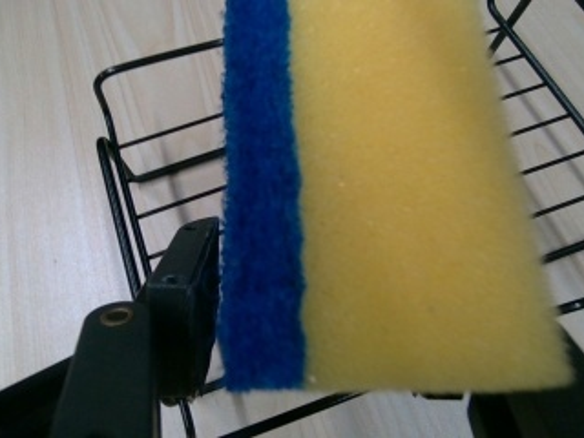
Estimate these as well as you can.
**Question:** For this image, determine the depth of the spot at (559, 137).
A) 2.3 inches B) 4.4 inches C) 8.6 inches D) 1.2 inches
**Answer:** C)

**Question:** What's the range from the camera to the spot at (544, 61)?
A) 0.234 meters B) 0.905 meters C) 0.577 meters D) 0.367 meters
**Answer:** A)

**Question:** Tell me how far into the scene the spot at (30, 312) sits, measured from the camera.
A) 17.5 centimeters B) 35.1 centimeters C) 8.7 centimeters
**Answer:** A)

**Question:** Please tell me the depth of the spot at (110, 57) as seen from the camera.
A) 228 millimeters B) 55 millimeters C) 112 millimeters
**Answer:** A)

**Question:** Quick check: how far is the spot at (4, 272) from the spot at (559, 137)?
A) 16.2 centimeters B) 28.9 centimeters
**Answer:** B)

